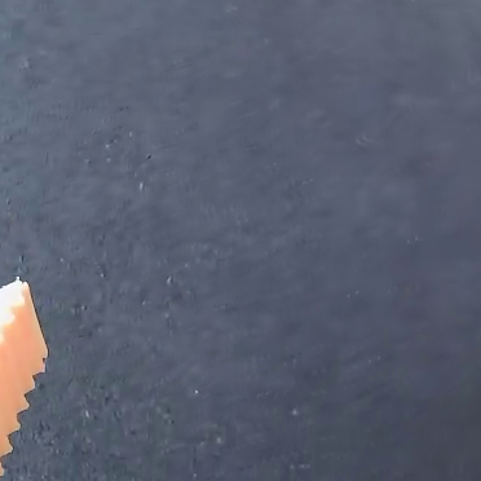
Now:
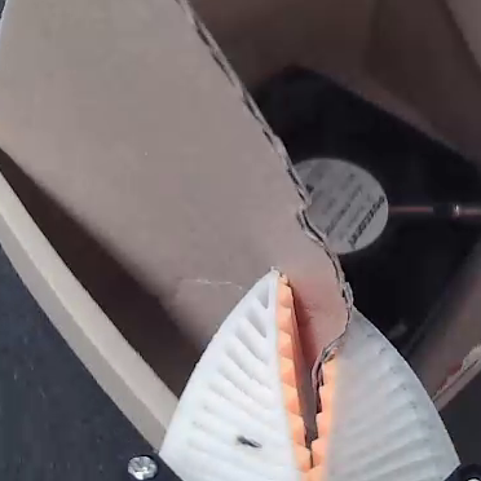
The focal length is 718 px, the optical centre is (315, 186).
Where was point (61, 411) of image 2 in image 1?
out of view
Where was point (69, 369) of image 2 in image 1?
out of view
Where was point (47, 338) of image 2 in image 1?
out of view
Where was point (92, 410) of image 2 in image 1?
out of view
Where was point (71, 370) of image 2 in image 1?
out of view
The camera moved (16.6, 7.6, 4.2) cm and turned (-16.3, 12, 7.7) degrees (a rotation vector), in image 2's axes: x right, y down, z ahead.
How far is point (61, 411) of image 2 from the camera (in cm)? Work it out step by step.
In image 1: out of view, so can't triangulate
Estimated depth ≈ 21.8 cm
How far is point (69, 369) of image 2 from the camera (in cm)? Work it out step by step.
In image 1: out of view, so can't triangulate
Estimated depth ≈ 22.4 cm
